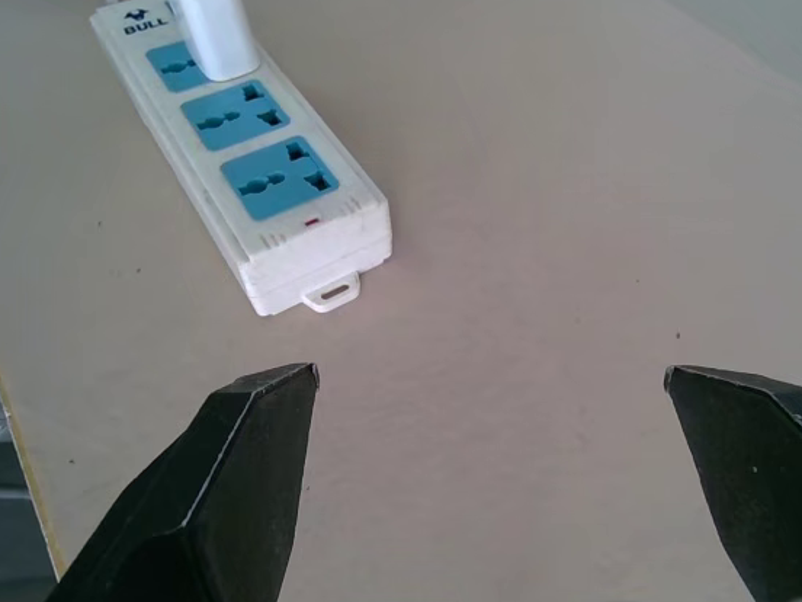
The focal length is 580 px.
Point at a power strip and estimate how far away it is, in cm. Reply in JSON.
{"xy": [295, 214], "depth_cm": 20.4}
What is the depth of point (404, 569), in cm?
17.7
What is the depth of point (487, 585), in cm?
17.7
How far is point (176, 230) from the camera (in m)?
0.240
